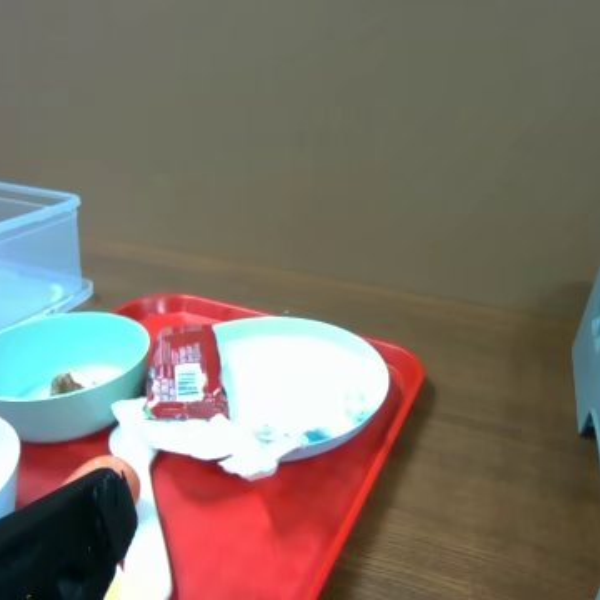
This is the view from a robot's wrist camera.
Q: Turned upside down, would this picture show the red wrapper on the gripper's left?
A: No
Q: If one arm comes in from the left edge of the photo and another from the right, which arm is farther from the red wrapper, left or right?
A: Right
